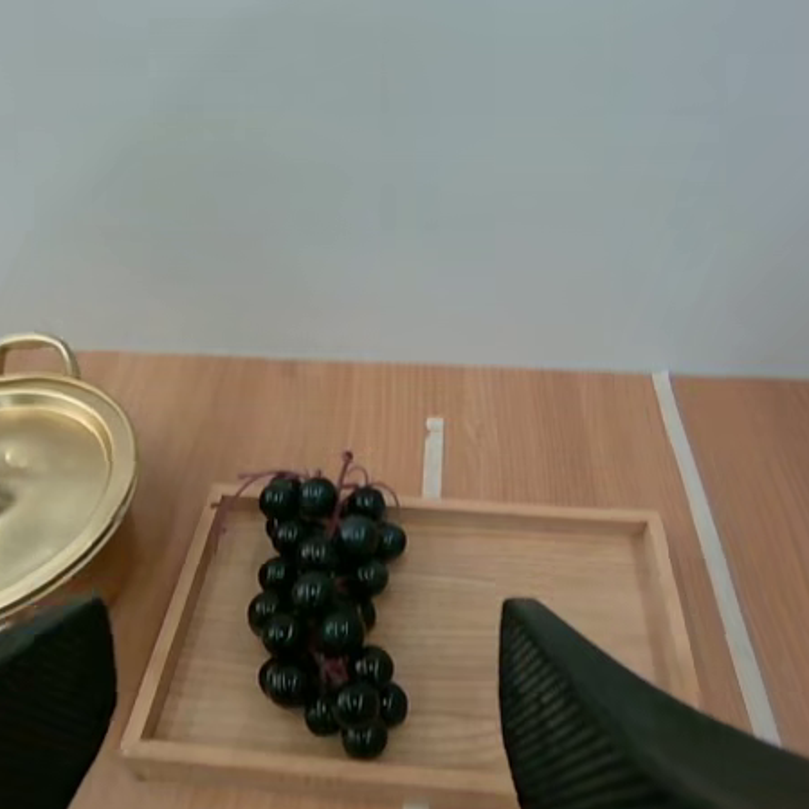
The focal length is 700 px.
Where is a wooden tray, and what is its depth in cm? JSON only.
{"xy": [202, 725], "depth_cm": 33.1}
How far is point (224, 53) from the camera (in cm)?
37.8
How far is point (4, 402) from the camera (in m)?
0.40
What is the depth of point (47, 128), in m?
0.42
